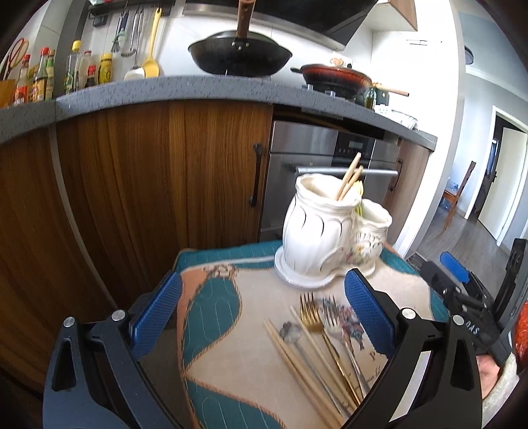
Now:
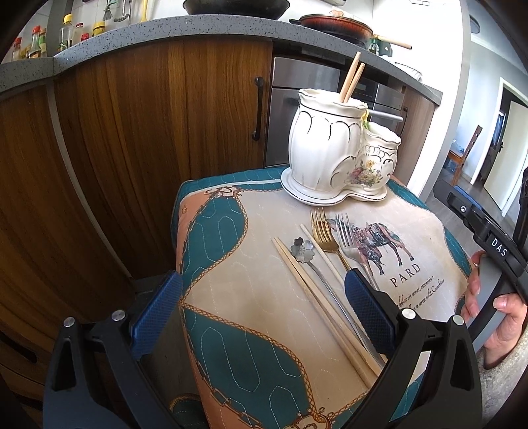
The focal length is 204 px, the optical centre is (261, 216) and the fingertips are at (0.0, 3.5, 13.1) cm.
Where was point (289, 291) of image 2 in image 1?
[276, 368]
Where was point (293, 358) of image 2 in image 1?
[278, 421]
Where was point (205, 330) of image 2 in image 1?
[205, 398]
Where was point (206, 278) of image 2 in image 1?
[204, 356]
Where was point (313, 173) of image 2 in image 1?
[305, 262]
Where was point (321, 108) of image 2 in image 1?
[316, 206]
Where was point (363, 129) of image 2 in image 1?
[356, 216]
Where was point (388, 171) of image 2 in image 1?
[377, 253]
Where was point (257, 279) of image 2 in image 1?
[249, 357]
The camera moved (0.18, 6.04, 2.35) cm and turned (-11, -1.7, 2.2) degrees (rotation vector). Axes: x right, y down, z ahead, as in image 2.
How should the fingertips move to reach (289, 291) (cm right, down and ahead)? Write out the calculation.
Same point in image 1: (276, 368)
Lens distortion: too large to triangulate
Depth: about 18.6 cm
Right of the camera: about 2.7 cm
Down from the camera: about 7.3 cm
From the fingertips = (right, down, depth) - fingertips = (2.7, 7.3, 18.6) - (0.0, 3.5, 13.1) = (2.7, 3.8, 5.5) cm
Would closing now pinch that exact spot? no
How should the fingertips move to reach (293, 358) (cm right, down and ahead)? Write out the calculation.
Same point in image 1: (278, 421)
Lens distortion: too large to triangulate
Depth: about 13.6 cm
Right of the camera: about 2.7 cm
Down from the camera: about 11.7 cm
From the fingertips = (right, down, depth) - fingertips = (2.7, 11.7, 13.6) - (0.0, 3.5, 13.1) = (2.7, 8.2, 0.5) cm
Would closing now pinch that exact spot? no
